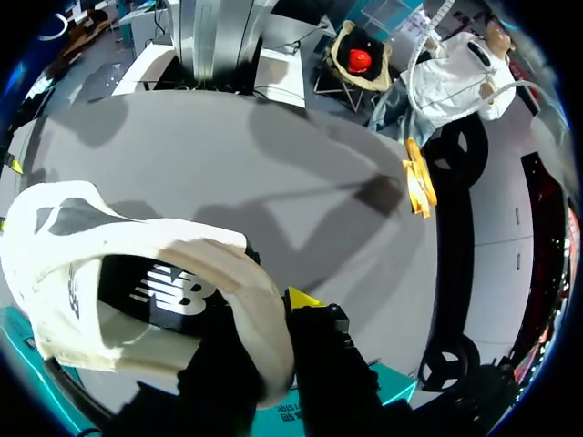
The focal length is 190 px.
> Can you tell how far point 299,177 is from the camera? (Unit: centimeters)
Maybe 35.7cm.
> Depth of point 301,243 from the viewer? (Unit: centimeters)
Around 33.7cm.
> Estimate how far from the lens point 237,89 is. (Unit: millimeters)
It's 651mm away.
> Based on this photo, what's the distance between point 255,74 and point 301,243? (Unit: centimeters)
My estimate is 72.1cm.
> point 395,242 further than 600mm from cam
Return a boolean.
False
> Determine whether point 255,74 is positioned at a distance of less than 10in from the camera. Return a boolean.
False
